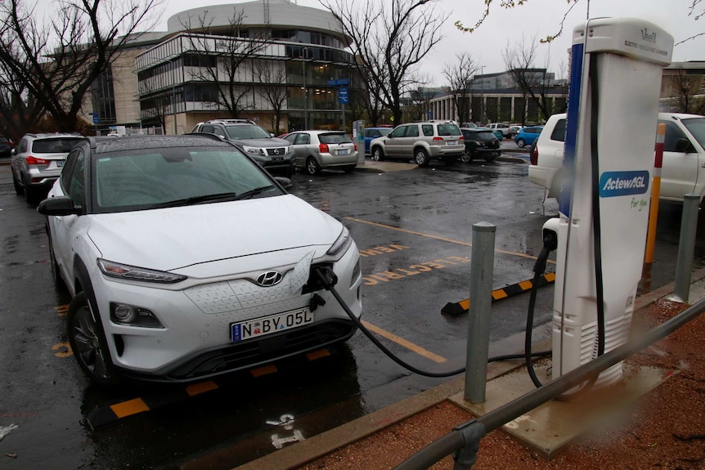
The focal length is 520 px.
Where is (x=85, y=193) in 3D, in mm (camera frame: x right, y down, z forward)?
(-2165, -338, 4223)

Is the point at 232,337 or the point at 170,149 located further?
the point at 170,149

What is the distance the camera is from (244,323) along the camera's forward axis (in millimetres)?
3186

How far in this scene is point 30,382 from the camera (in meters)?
3.86

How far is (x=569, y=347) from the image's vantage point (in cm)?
309

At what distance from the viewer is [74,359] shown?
13.9 ft

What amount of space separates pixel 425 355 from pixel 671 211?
350 inches

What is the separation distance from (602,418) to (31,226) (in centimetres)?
1070

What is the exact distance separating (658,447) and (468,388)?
1.05 m

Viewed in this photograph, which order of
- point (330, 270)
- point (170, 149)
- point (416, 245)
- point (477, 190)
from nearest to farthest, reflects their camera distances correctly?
point (330, 270)
point (170, 149)
point (416, 245)
point (477, 190)

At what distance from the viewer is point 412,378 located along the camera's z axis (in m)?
3.91

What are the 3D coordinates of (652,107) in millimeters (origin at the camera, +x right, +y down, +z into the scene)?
(1710, -728, 2971)

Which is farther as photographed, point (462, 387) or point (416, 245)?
point (416, 245)

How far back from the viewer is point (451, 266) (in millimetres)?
6875

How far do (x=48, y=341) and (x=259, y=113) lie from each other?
2486 inches

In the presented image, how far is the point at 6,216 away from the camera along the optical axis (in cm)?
1177

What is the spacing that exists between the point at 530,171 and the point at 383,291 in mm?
5597

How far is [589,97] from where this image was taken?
2717 millimetres

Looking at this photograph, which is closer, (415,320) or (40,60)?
(415,320)

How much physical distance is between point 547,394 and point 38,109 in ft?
131

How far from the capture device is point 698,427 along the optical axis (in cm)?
302

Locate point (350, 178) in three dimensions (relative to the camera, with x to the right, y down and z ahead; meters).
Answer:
(-0.07, -1.99, 18.33)

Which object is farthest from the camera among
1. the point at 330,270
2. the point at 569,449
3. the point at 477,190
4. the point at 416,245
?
the point at 477,190
